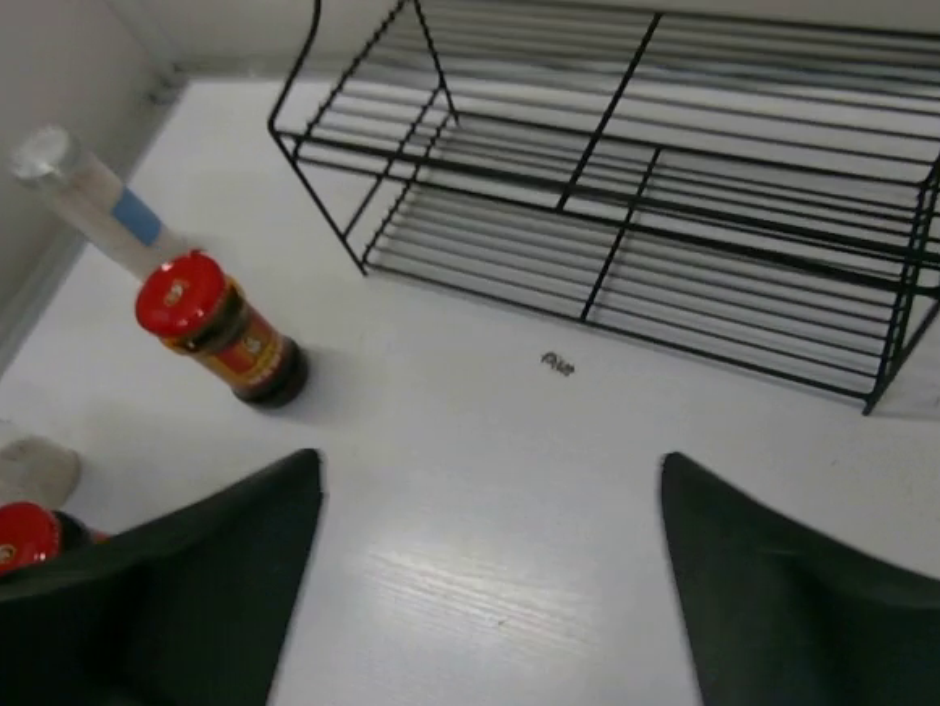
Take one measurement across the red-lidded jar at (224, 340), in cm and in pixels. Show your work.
Physical size ≈ 13.6 cm
Endpoints: (155, 271), (286, 402)
Size in the image = √((286 - 155)² + (402 - 271)²) = 185 px
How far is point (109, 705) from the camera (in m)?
0.073
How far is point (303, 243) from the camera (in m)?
0.602
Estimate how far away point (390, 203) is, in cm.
59.9
